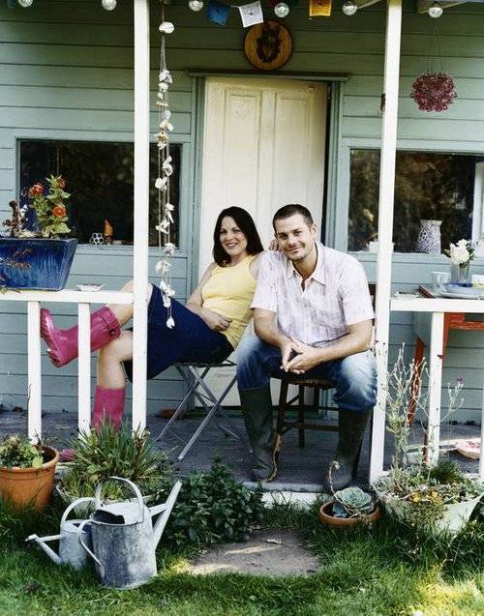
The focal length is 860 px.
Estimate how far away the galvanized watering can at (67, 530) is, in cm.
338.5
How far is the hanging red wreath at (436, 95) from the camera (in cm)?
506.6
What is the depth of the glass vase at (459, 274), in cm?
478.5
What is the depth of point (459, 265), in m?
4.74
